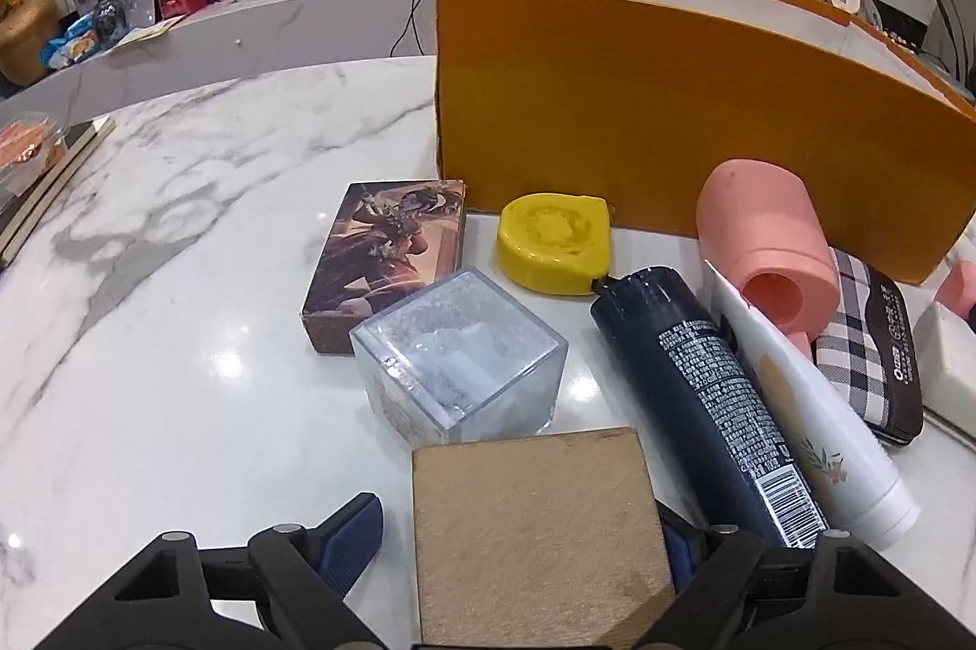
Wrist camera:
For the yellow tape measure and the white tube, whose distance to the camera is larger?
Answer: yellow tape measure
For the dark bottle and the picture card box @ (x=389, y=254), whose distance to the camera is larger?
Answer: picture card box
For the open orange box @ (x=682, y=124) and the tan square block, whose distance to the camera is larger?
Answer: open orange box
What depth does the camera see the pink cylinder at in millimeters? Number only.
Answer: 167
